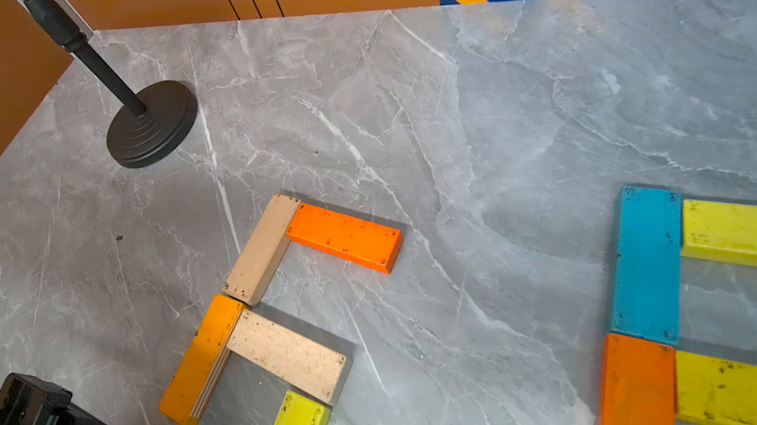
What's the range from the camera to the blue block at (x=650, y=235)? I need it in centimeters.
The blue block at (x=650, y=235) sits about 22.9 cm away.
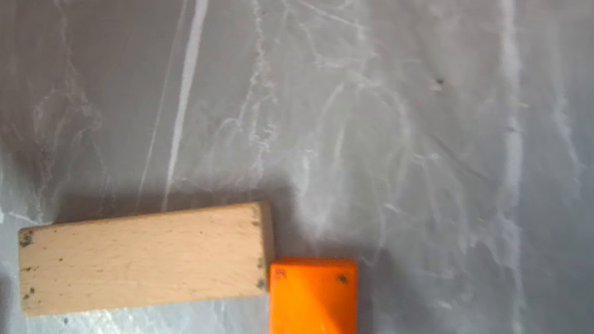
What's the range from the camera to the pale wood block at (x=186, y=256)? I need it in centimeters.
The pale wood block at (x=186, y=256) sits about 13.3 cm away.
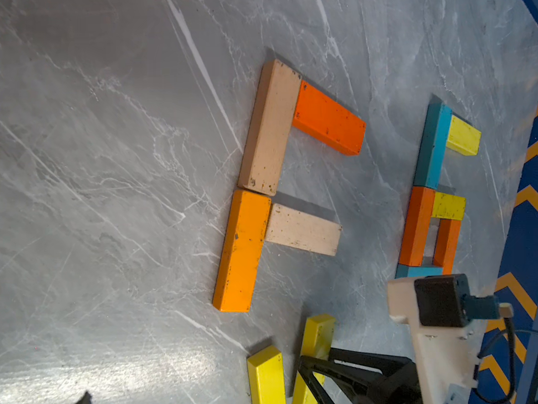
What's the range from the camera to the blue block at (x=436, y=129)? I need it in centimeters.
The blue block at (x=436, y=129) sits about 35.6 cm away.
